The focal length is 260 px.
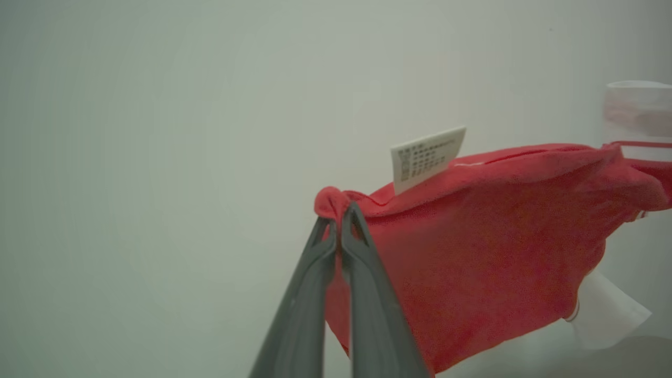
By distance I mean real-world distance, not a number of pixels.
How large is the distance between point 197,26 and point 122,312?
0.408m

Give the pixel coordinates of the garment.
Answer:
(472,247)

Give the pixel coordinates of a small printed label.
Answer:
[428,158]

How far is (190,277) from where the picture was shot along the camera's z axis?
0.348 m

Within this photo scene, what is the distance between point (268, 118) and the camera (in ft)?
1.164

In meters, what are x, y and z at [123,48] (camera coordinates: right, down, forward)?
(-0.280, -0.179, 0.329)

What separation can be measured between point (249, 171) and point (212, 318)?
0.708ft

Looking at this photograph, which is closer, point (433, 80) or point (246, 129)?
point (246, 129)

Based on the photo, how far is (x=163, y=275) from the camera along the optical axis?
1.117 feet

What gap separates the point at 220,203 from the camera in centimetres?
34.9

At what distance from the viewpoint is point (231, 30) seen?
1.191 ft

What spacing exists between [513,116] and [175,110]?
0.549 meters

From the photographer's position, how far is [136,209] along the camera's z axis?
32.7cm

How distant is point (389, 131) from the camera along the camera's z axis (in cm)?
39.5

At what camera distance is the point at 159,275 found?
339 mm

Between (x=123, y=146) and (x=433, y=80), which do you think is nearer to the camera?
(x=123, y=146)

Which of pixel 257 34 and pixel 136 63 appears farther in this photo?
pixel 257 34

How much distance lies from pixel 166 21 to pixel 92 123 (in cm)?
17.3

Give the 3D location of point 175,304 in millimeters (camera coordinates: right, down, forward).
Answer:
(-218, 168, 347)
